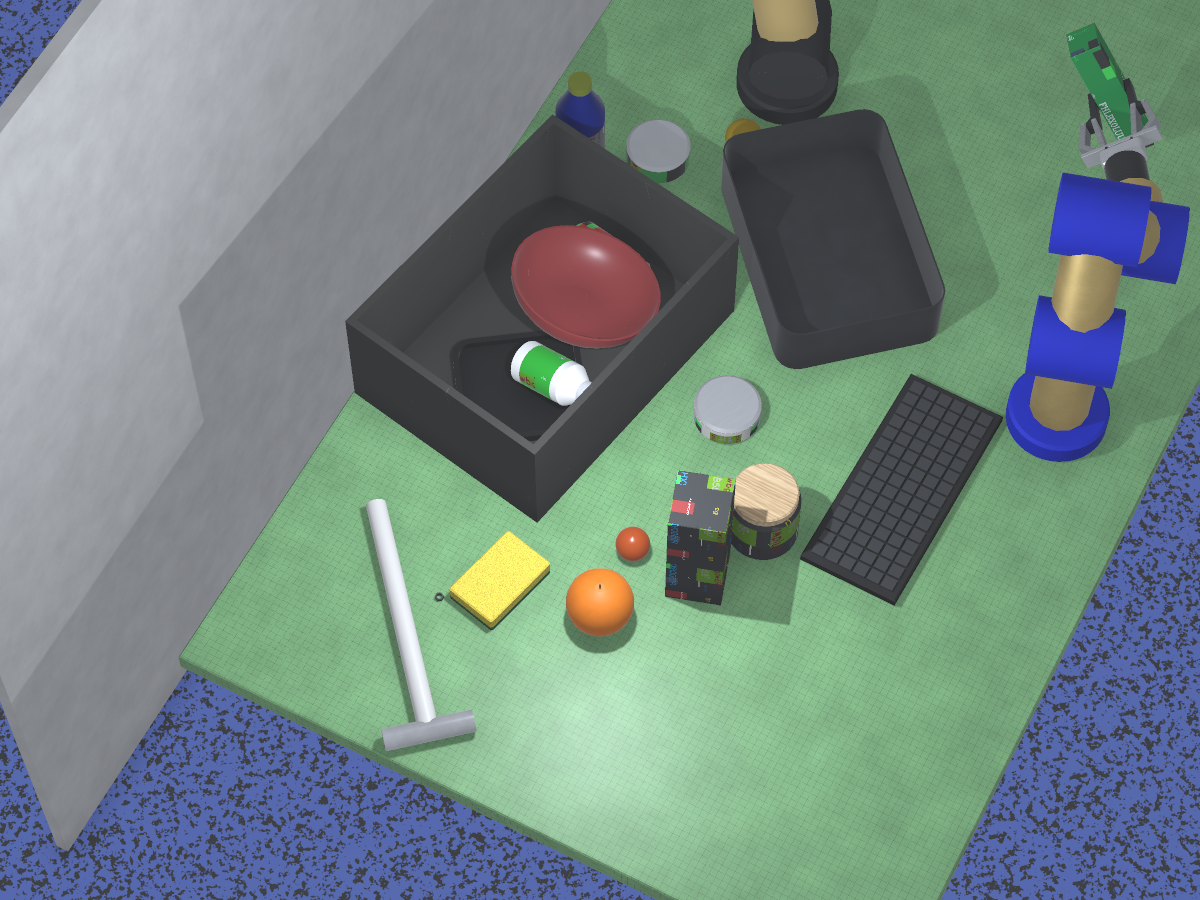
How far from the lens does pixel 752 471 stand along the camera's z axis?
3.766 meters

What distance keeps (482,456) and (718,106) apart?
661mm

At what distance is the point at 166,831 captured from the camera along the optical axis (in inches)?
183.18

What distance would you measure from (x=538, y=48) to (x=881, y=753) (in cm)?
179.7

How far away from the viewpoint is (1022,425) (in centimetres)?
387.2

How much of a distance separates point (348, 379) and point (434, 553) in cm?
113.6

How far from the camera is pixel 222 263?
4.227 meters

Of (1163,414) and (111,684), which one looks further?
(111,684)

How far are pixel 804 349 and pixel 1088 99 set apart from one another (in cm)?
50.5

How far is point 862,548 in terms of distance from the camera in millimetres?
3806

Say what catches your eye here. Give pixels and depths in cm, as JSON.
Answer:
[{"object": "bowl", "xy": [584, 286], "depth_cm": 391.7}]

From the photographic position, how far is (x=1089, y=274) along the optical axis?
3674 mm

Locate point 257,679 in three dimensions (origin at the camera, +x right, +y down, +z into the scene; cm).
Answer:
(-41.3, 27.7, 373.6)

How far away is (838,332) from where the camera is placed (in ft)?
12.791

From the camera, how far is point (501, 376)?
3.942m

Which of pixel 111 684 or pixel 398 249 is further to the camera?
pixel 398 249

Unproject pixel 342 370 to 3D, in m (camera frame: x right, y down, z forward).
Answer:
(-0.405, -0.125, 4.871)

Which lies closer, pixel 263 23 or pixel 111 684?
pixel 263 23
